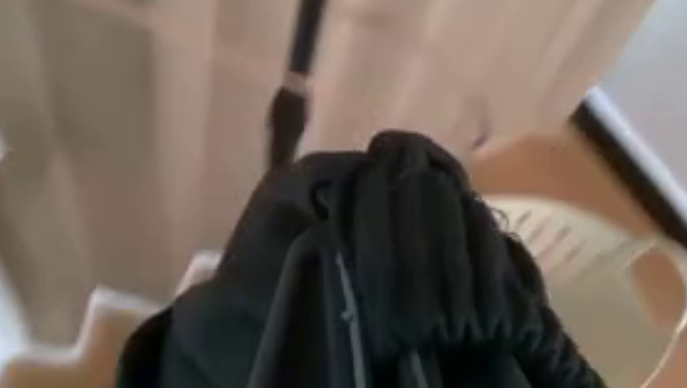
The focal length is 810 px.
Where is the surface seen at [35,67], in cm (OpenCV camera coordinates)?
(-30.2, -12.3, 79.6)

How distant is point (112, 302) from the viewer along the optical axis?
1.364 meters

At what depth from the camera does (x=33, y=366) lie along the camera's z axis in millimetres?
1325

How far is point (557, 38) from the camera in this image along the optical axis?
142.5 centimetres

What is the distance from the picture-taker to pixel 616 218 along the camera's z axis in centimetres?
171.5

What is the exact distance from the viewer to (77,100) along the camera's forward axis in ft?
2.871

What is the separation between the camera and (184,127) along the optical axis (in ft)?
3.310

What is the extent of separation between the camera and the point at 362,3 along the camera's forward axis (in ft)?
3.301

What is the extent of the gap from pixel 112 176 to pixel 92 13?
299 mm

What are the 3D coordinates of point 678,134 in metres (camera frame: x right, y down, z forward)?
(0.635, -0.109, 1.586)

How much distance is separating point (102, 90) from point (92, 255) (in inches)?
15.46

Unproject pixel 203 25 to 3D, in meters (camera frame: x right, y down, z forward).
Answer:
(-0.149, -0.176, 0.873)

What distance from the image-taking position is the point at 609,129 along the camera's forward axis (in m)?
1.740

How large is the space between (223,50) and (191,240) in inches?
17.01

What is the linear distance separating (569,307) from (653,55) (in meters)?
0.525

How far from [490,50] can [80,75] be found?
0.705 meters

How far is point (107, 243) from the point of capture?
3.869 feet
